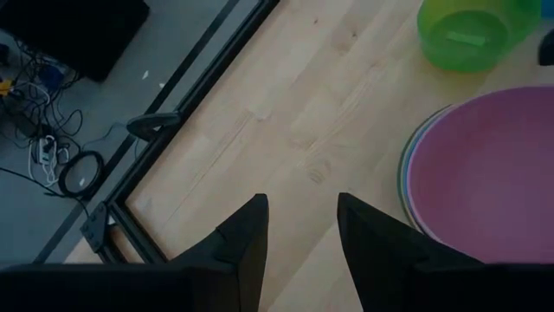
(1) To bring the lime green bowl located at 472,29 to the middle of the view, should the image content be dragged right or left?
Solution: Left.
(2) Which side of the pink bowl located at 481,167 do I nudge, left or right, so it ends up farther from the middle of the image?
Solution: Left.
